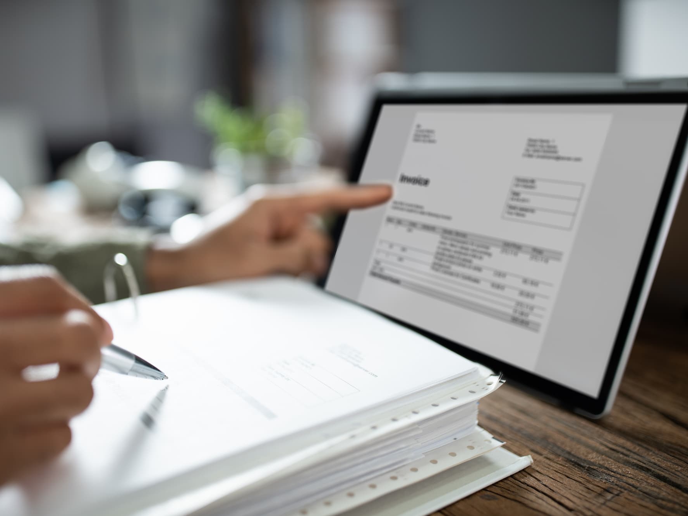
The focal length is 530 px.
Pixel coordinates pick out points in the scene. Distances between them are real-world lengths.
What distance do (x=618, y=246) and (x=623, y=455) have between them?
0.49 feet

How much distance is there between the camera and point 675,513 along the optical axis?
32 centimetres

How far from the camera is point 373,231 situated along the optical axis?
1.91 ft

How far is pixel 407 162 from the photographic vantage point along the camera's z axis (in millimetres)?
568

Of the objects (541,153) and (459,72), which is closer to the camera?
(541,153)

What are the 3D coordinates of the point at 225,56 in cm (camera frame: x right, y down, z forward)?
(-107, -183, 479)

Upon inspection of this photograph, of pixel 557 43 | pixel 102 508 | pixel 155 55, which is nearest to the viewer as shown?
pixel 102 508

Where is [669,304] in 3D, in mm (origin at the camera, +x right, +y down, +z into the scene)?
(350, 50, 572)

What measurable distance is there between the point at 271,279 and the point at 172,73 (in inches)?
171

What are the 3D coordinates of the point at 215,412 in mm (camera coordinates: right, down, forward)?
(-80, 96, 328)

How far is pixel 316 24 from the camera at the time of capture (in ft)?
14.7

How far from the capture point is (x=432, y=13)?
14.6 feet

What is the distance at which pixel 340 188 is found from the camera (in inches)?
24.1

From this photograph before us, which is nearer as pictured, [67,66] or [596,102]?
[596,102]

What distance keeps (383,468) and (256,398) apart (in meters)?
0.09

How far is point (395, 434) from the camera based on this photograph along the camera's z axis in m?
0.33

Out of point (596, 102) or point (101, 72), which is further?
point (101, 72)

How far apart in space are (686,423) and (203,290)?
0.47 meters

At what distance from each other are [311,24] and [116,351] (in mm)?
4612

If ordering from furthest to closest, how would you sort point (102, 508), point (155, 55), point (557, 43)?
point (155, 55), point (557, 43), point (102, 508)

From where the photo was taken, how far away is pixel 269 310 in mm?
525

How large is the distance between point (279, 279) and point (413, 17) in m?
4.42

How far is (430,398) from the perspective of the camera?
352 millimetres
